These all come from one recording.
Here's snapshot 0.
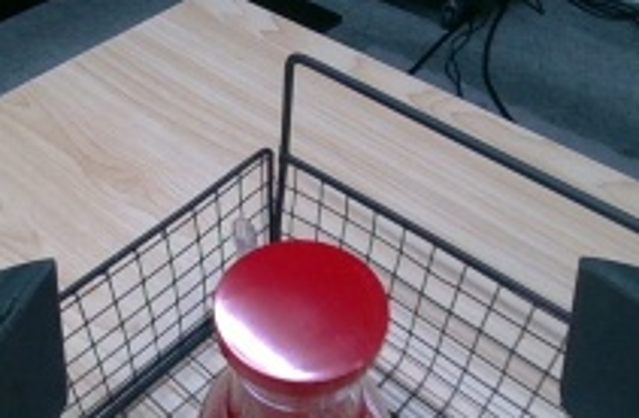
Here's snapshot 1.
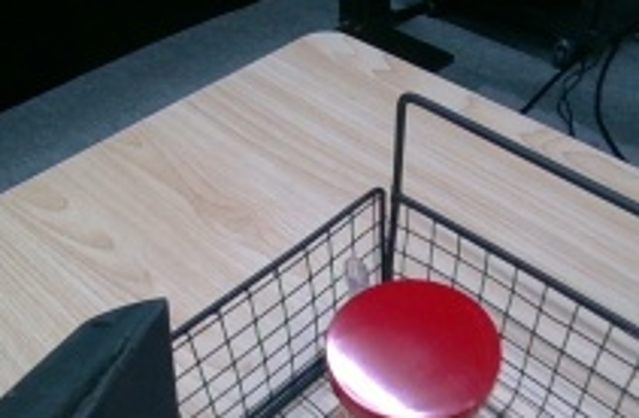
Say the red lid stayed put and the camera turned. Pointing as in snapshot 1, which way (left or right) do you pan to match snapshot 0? Right
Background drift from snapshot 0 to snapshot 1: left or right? Right
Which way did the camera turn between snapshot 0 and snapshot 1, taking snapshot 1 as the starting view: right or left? Right
